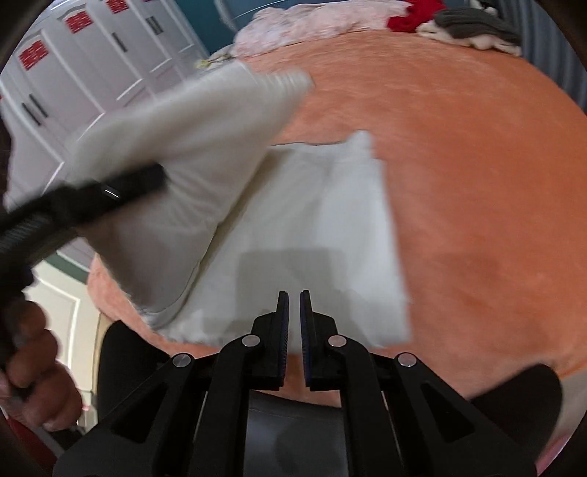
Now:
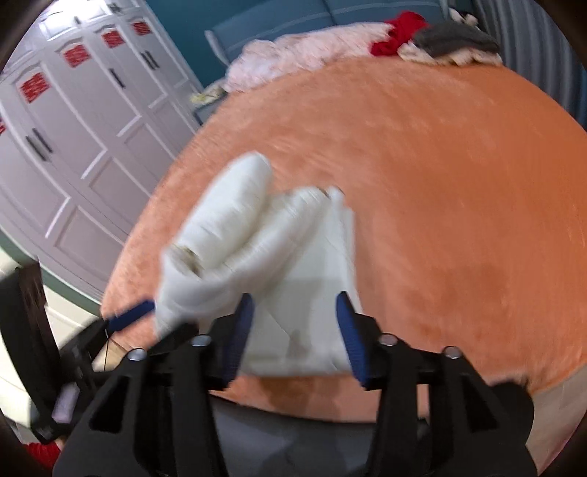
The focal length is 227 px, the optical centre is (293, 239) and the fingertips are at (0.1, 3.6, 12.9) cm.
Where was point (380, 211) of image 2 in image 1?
[409, 165]
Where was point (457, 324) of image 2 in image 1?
[500, 299]
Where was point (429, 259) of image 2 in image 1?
[467, 223]
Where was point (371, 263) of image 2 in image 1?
[405, 220]
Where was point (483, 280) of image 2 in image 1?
[521, 253]
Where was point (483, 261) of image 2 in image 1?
[519, 233]
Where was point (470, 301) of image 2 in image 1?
[510, 274]
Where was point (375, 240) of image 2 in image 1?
[406, 195]
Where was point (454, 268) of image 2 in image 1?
[492, 235]
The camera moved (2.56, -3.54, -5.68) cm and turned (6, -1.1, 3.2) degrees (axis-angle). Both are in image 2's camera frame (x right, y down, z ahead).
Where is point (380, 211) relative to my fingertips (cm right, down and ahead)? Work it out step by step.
Match in image 1: (409, 165)
Lens distortion: too large to triangulate
Depth by eye ≈ 33.5 cm
Right of the camera ≈ 13.6 cm
Down from the camera ≈ -4.4 cm
From the fingertips = (right, down, depth) − fingertips = (13.6, -4.4, 33.5) − (0.1, 3.6, 12.9) = (13.5, -8.0, 20.6) cm
Between the fingers? no
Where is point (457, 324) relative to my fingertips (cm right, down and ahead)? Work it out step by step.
Match in image 1: (500, 299)
Lens distortion: too large to triangulate
Depth by eye ≈ 19.7 cm
Right of the camera ≈ 18.9 cm
Down from the camera ≈ 9.8 cm
From the fingertips = (right, down, depth) − fingertips = (18.9, 9.8, 19.7) − (0.1, 3.6, 12.9) = (18.8, 6.2, 6.8) cm
Between the fingers? no
